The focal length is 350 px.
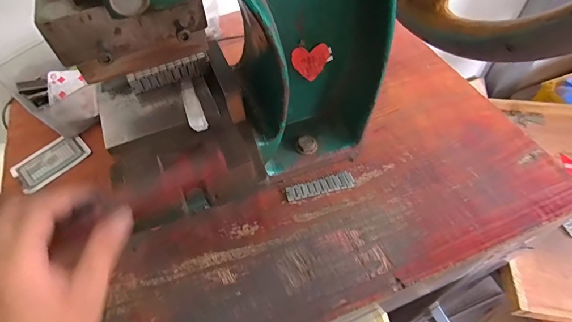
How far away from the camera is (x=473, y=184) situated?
38.5cm

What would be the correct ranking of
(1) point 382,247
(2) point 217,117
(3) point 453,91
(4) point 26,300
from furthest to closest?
(3) point 453,91
(1) point 382,247
(2) point 217,117
(4) point 26,300

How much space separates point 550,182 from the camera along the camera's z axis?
0.381 meters

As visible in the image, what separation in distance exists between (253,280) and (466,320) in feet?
2.994

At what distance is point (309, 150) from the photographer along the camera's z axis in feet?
1.271

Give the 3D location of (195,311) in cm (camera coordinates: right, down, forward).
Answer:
(-8.3, 13.7, 31.6)

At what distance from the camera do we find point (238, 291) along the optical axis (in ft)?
1.070

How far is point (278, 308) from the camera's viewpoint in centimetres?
31.7

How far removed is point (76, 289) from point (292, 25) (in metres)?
0.267

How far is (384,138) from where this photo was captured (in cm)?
42.0

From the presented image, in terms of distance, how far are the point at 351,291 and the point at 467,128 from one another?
9.59 inches

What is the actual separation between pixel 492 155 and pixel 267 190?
0.254 meters

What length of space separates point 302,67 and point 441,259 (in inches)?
9.02

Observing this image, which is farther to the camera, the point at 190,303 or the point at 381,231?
the point at 381,231

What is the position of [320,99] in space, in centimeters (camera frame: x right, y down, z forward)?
(3.8, -7.1, 39.8)

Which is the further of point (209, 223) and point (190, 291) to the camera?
point (209, 223)

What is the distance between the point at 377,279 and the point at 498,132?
0.232 m

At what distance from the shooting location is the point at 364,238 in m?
0.352

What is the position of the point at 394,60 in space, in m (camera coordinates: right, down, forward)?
(0.154, -0.144, 0.500)

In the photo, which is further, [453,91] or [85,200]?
[453,91]

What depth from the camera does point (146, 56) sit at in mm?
266

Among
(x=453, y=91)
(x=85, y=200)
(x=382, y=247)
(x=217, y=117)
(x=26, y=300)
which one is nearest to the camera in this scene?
(x=26, y=300)

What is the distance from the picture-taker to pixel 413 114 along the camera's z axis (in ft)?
1.451
